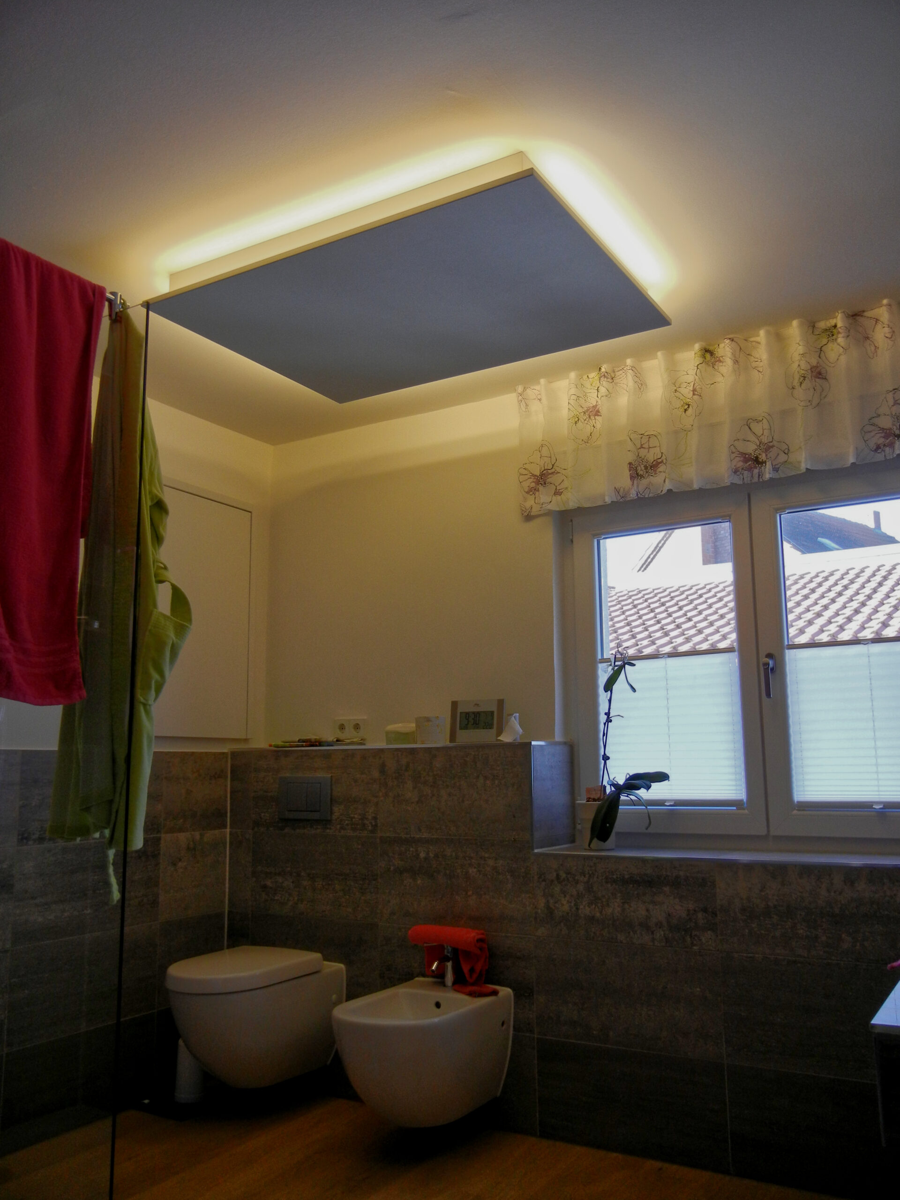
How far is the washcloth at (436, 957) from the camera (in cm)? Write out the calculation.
Opposite edges: (408, 939), (486, 939)
Actual span ≈ 25.1 cm
Span in pixels = 486 − 408 = 78 px
Focal length ≈ 1040 px
Distance from the camera = focal length × actual span ÷ span in pixels = 1040 × 25.1 ÷ 78 = 334.7 cm
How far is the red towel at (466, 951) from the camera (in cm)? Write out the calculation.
Opposite edges: (410, 940), (486, 940)
Actual span ≈ 24.8 cm
Span in pixels = 486 − 410 = 76 px
Distance from the camera = focal length × actual span ÷ span in pixels = 1040 × 24.8 ÷ 76 = 339.4 cm
